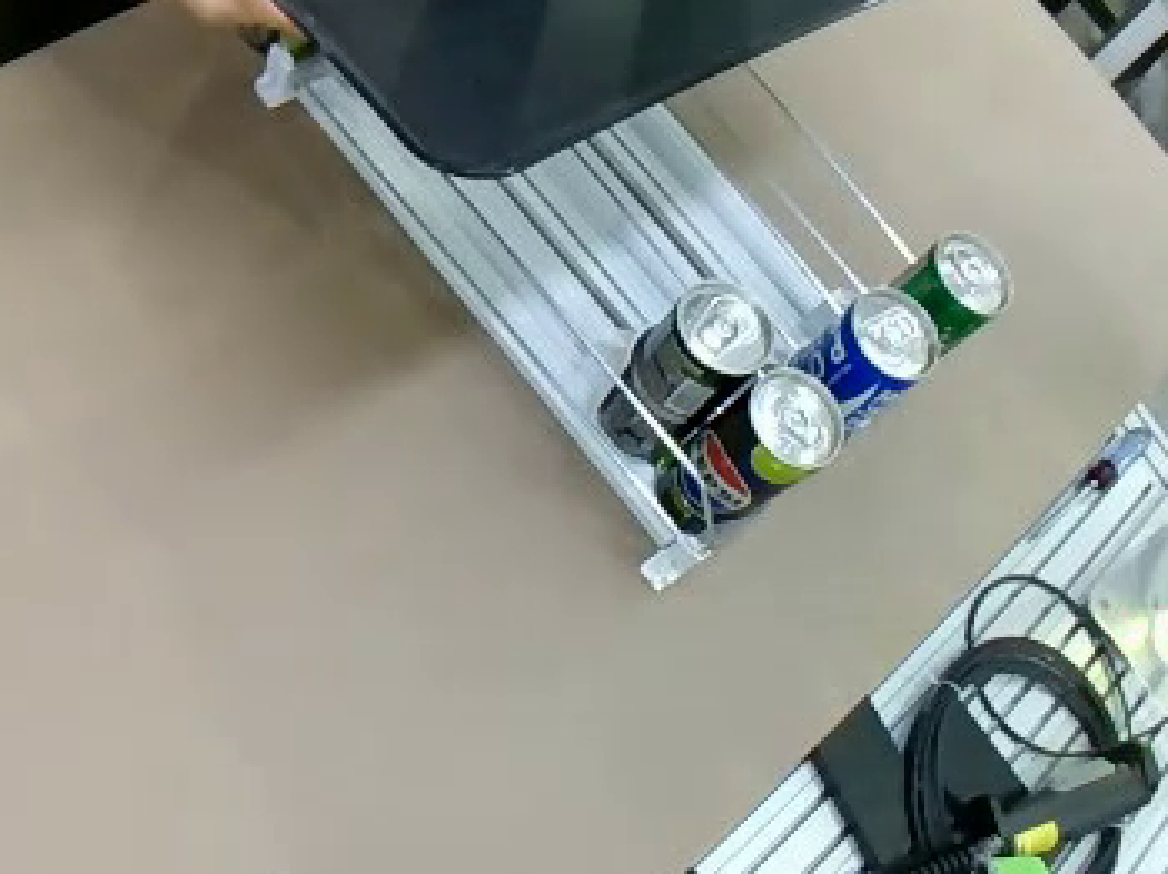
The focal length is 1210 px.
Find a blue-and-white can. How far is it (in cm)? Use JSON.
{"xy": [876, 351], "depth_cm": 57.7}
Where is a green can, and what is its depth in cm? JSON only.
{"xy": [966, 285], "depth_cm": 61.1}
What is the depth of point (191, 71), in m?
0.66
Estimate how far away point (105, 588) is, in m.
0.56
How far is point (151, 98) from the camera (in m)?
0.64
